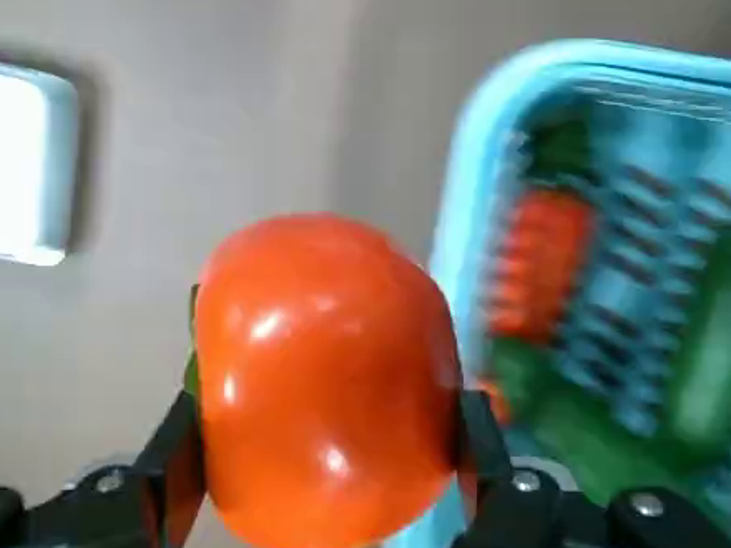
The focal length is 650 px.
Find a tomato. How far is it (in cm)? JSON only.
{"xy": [328, 357], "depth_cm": 13.1}
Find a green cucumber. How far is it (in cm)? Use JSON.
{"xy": [730, 313], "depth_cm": 35.1}
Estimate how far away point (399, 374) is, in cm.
13.7
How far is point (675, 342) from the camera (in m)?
0.38
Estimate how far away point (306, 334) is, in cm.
13.2
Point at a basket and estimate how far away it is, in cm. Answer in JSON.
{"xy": [705, 141], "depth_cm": 37.6}
